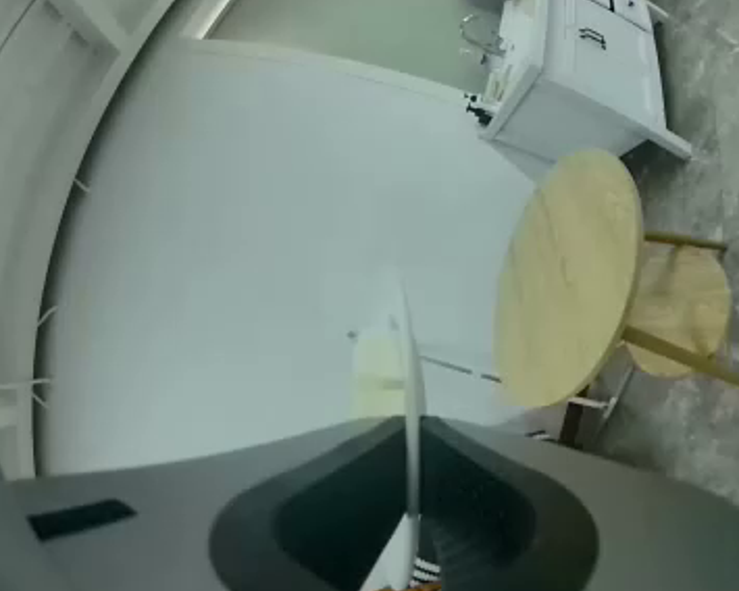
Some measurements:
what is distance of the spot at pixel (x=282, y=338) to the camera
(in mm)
about 1200 millimeters

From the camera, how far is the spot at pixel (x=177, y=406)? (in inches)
about 47.6 inches

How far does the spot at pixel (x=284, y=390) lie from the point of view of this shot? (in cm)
about 119.9 centimeters

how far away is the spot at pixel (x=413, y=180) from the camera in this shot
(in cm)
about 118.7 centimeters

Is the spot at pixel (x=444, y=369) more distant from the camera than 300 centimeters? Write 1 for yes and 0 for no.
0

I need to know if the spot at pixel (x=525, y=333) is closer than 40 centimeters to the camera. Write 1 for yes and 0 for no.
0

